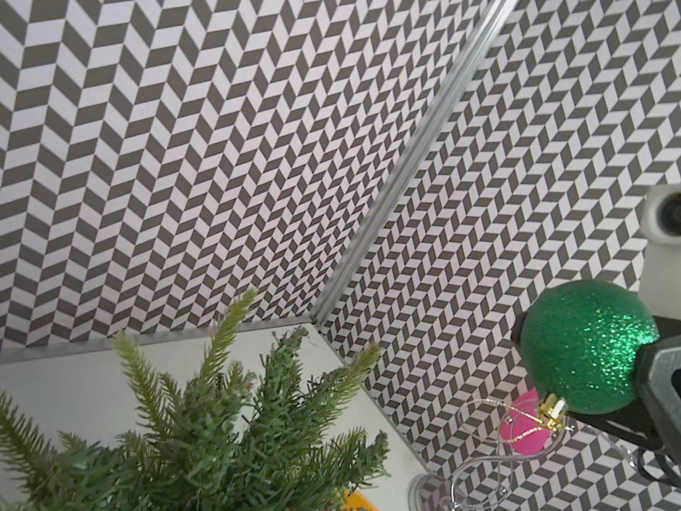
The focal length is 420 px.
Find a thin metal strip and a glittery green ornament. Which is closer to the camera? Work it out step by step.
Thin metal strip: pixel (385, 200), depth ≈ 88.5 cm
Glittery green ornament: pixel (587, 326), depth ≈ 17.6 cm
Compare the depths: 17.6 < 88.5
Closer: glittery green ornament
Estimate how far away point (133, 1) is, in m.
0.398
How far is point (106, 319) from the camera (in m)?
0.620
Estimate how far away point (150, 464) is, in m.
0.203
